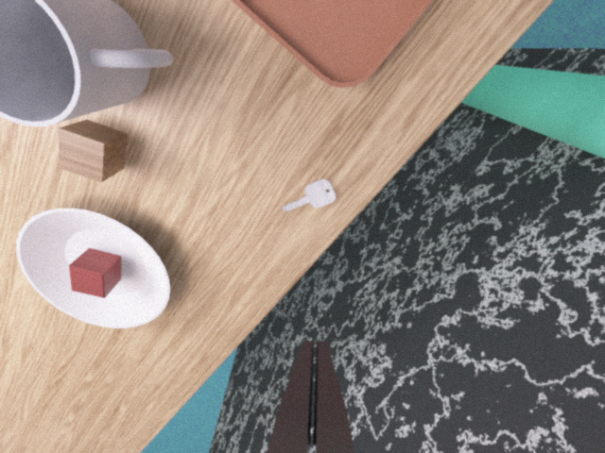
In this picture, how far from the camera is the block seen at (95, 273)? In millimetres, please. Estimated at 332 millimetres.
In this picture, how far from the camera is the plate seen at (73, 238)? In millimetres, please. Estimated at 355 millimetres.
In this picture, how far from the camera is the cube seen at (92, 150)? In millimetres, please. Estimated at 269 millimetres.
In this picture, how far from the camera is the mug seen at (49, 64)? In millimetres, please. Estimated at 259 millimetres.
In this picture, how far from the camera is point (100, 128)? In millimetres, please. Estimated at 287 millimetres.
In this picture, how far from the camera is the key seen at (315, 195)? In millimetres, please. Estimated at 317 millimetres.
